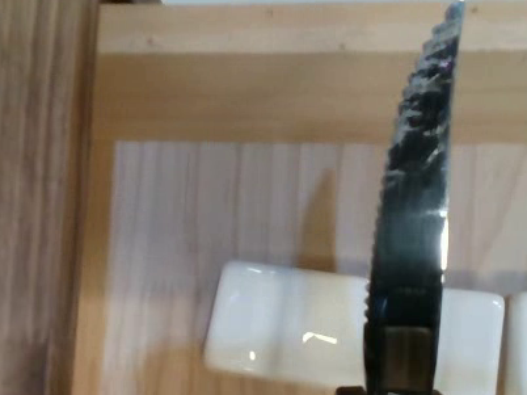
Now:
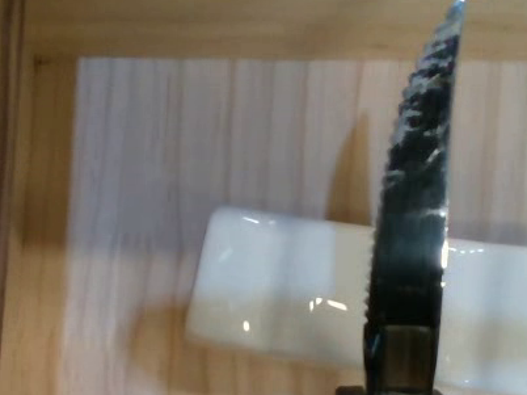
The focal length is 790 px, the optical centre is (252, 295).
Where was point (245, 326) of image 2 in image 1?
[251, 355]
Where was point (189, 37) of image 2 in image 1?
[205, 127]
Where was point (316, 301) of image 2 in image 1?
[308, 335]
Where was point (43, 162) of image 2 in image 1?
[86, 224]
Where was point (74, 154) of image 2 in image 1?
[111, 217]
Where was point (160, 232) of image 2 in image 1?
[181, 280]
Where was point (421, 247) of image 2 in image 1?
moved
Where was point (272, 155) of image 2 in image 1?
[271, 218]
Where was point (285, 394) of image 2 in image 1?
out of view
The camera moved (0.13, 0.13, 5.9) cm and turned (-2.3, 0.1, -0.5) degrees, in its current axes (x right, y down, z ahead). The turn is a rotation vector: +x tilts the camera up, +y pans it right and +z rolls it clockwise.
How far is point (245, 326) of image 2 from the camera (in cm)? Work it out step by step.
In image 1: (251, 355)
Lens distortion: small
Without the rotation = (251, 355) rotated by (2.3, -0.1, 0.5) degrees = (249, 323)
Parallax in x = 249 - 245 = 4 px, too small to triangulate
Estimated depth ≈ 23.1 cm
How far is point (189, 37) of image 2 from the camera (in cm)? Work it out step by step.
In image 1: (205, 127)
Lens distortion: small
Without the rotation = (205, 127) rotated by (2.3, -0.1, 0.5) degrees = (205, 93)
Parallax in y = 93 - 37 = 56 px
Pixels from centre = 93 - 295 = -202 px
Depth = (focal length · move down - pixels from centre · move ahead) / parallax = (790 · 0.13 - (-202) · 5.9) / 56 = (102.7 - (-1191.8)) / 56 = 1294.5 / 56 = 23.1 cm
